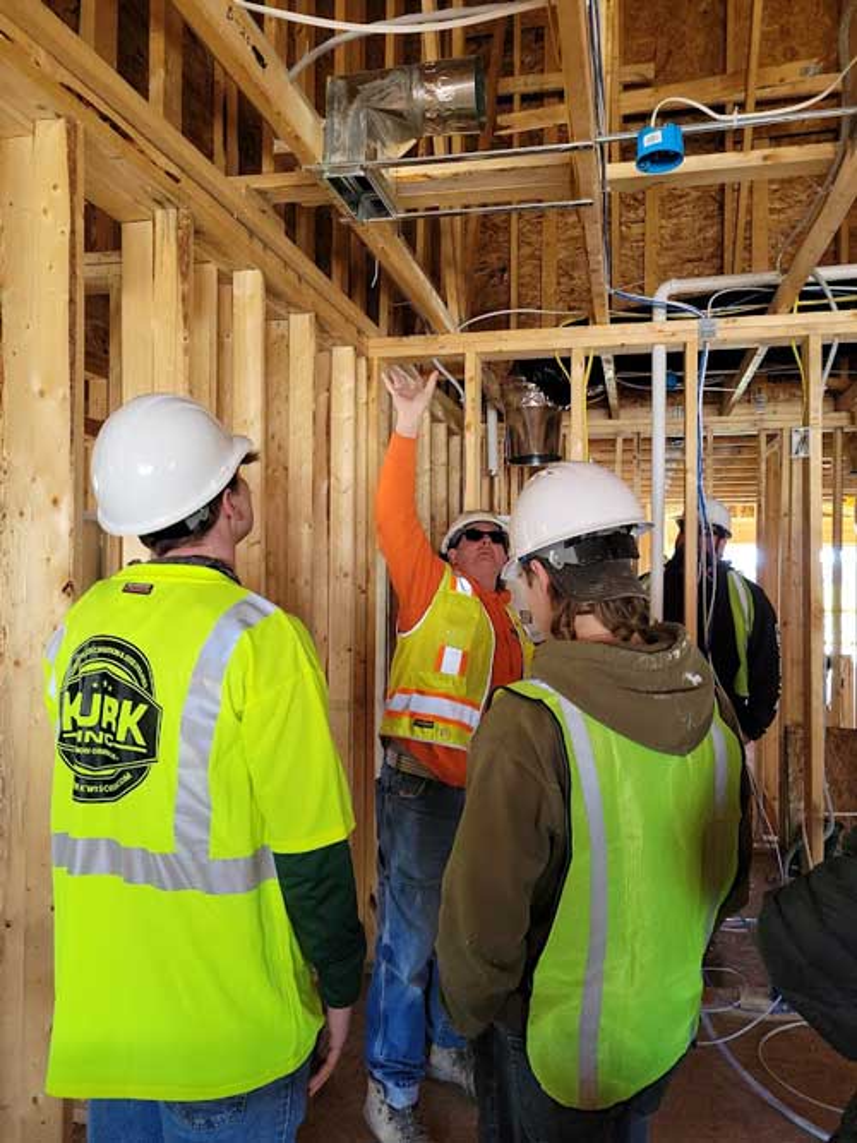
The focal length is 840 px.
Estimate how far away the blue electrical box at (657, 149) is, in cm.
191.1
